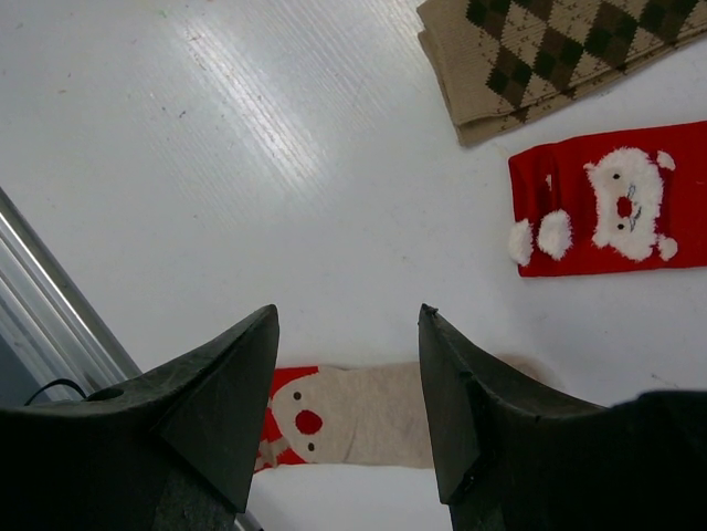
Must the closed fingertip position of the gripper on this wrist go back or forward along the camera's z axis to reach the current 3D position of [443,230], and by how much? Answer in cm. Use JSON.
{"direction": "forward", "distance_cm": 13.5}

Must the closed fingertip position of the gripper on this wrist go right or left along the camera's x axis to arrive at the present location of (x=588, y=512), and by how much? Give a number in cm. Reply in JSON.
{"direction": "right", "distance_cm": 2.8}

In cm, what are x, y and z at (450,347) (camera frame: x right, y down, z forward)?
(2.1, 2.0, 10.4)

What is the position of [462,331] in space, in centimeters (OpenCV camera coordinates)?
(6.7, 4.6, 29.4)

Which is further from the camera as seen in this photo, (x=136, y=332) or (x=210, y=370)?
(x=136, y=332)

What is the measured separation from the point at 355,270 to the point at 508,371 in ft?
0.715

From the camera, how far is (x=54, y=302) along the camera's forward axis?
38.0 cm

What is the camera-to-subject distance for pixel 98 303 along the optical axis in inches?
14.60

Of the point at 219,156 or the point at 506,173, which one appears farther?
the point at 219,156

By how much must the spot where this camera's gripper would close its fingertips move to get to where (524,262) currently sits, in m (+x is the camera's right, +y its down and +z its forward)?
(0.101, -0.019, 0.108)

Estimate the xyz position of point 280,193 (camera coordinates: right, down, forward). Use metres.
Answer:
(-0.058, -0.050, 0.308)

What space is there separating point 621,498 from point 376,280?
0.266m

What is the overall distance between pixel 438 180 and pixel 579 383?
6.32 inches

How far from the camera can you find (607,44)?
0.229 m

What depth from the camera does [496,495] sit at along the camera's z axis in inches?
2.65

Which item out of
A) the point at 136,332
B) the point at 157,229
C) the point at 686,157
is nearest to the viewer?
the point at 686,157

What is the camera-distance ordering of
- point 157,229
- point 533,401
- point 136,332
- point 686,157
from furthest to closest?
point 136,332, point 157,229, point 686,157, point 533,401

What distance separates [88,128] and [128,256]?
10.3cm

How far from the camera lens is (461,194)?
0.276m

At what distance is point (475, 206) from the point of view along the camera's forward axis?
0.904 feet

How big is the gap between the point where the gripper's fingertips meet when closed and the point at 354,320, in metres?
0.165

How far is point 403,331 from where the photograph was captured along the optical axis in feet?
1.000

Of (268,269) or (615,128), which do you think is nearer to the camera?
(615,128)

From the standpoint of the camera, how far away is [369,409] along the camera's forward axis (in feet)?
1.011

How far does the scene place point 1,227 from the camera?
14.85 inches

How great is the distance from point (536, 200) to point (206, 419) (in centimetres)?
22.5

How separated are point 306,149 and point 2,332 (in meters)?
0.349
